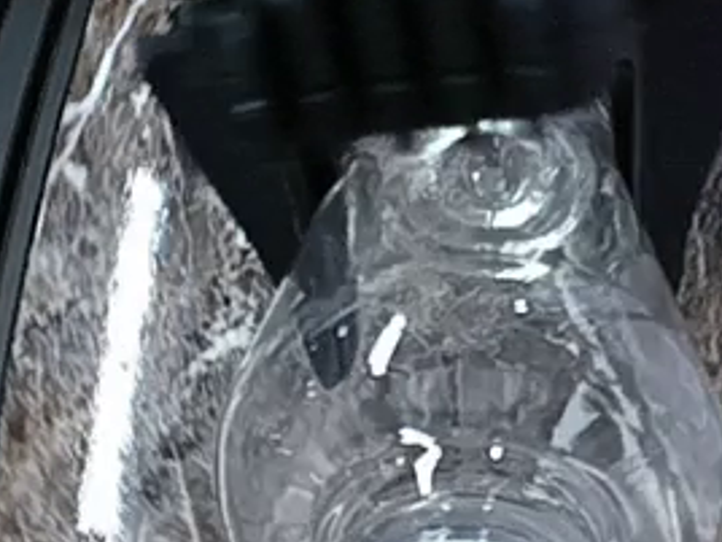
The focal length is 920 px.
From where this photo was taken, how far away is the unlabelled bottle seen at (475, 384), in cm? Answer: That's 12.2 centimetres.
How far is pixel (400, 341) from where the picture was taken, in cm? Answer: It's about 12.9 centimetres away.
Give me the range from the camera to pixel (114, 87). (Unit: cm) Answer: Its depth is about 36.2 centimetres.
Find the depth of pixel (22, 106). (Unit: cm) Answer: Depth: 36.0 centimetres.
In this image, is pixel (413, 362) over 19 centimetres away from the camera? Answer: No
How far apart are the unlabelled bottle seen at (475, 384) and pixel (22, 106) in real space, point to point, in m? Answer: Roughly 0.296 metres in a straight line.
